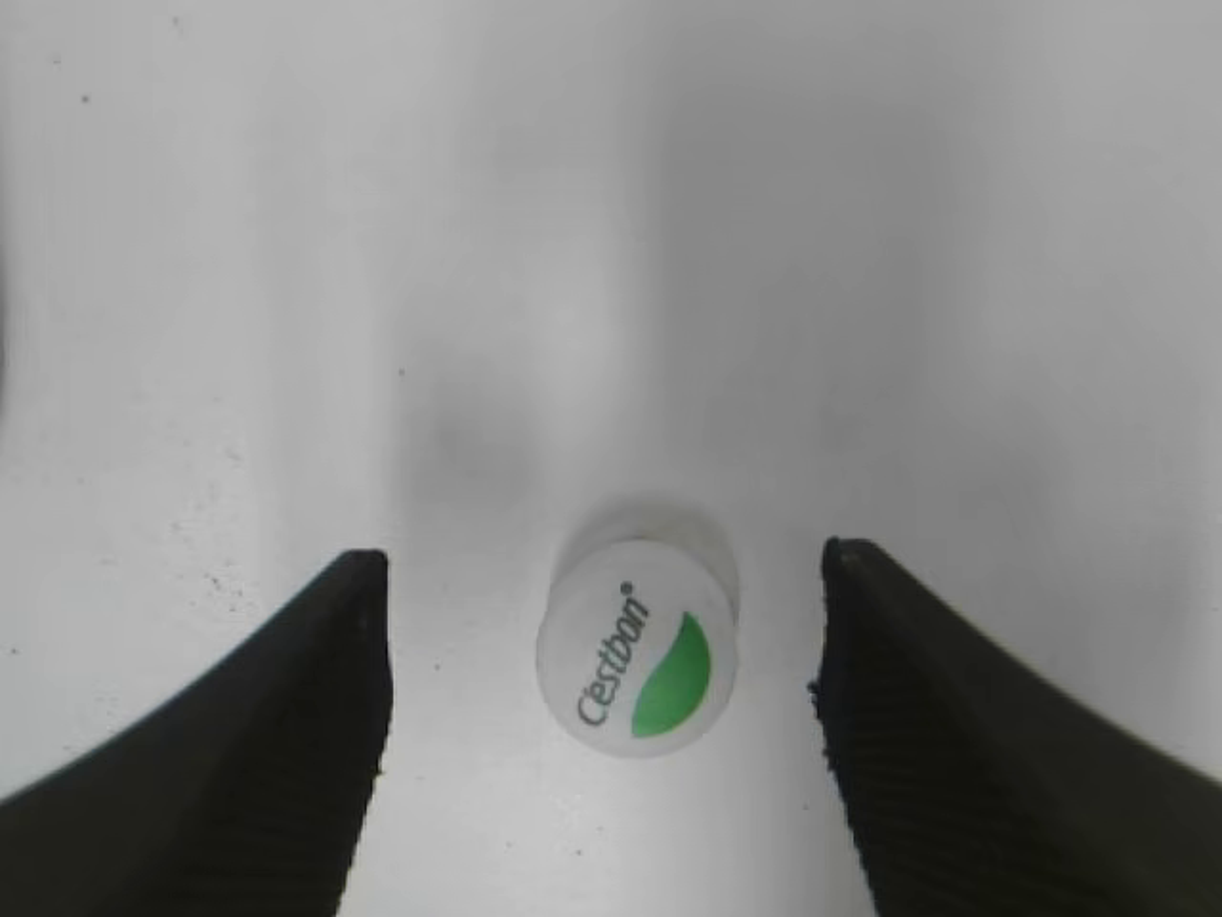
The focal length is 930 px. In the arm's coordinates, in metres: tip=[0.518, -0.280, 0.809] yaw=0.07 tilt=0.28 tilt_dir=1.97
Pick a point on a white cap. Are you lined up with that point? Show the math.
White cap: pixel (638, 660)
Going straight down, the gripper lands at: (612, 586)
Error right in the image ~ 0.003 m
Error up in the image ~ -0.010 m
Image right, in the arm's axes = (cos(yaw), sin(yaw)) = (cos(0.07), sin(0.07)) = (0.998, 0.070)
Image up, in the arm's axes = (-sin(yaw), cos(yaw)) = (-0.070, 0.998)
Move = error right * image right + error up * image up = 0.003 * (0.998, 0.070) + (-0.010) * (-0.070, 0.998) = (0.004, -0.010) m
New position = tip + move = (0.518, -0.280) + (0.004, -0.010) = (0.522, -0.290) m
Length of the move = sqrt(0.004**2 + (-0.010)**2) = 0.011 m
Lined up (within 0.02 m)? 0.011 < 0.02, so yes
